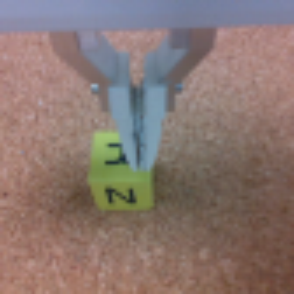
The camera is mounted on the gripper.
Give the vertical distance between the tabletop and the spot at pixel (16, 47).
about 0.0 centimetres

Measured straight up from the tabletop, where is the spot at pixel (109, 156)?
about 3.6 centimetres

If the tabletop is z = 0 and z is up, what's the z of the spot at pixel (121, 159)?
about 3.6 centimetres

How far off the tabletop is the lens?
about 20.8 centimetres

